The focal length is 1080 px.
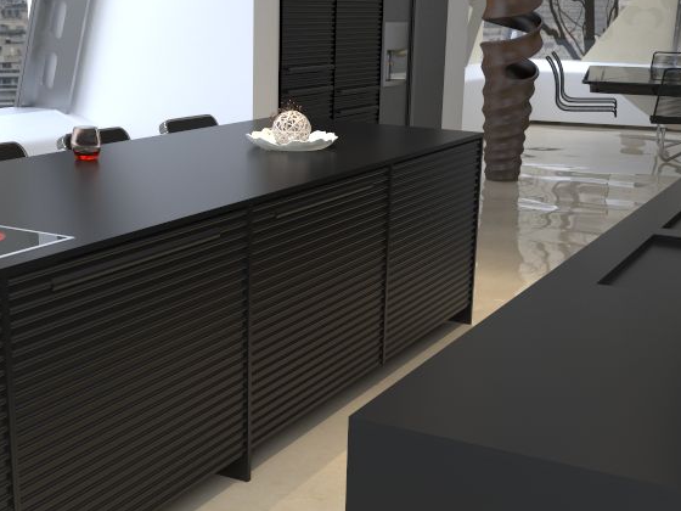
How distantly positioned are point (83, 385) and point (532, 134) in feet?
32.7

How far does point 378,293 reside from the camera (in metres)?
3.90

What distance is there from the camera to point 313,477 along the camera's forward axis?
3.23 metres

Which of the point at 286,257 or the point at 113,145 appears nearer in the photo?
the point at 286,257

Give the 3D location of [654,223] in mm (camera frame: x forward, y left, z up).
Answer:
(2809, -814, 83)

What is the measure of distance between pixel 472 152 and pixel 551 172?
16.0ft

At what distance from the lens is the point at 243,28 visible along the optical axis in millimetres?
5612

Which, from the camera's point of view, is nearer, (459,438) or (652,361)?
(459,438)

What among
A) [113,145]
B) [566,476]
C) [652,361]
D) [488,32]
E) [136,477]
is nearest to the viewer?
[566,476]

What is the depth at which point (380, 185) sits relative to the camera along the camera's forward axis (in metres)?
3.78

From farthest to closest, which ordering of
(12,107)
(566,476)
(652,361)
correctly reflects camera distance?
(12,107), (652,361), (566,476)

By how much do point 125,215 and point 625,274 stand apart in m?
1.22

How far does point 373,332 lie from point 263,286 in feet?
2.78

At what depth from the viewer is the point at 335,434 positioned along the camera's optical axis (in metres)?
3.56

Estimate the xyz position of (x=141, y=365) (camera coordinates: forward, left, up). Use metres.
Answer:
(2.64, 0.49, -0.27)

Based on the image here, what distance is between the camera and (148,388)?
2.68 meters

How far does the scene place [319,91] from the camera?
6.21 m

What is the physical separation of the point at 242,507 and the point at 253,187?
3.02 feet

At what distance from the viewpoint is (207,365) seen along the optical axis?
292cm

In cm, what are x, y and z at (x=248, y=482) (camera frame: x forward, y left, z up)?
(319, 27, -68)

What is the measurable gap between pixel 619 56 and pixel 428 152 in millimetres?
9471

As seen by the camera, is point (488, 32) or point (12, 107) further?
point (488, 32)

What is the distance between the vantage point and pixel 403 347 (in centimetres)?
417
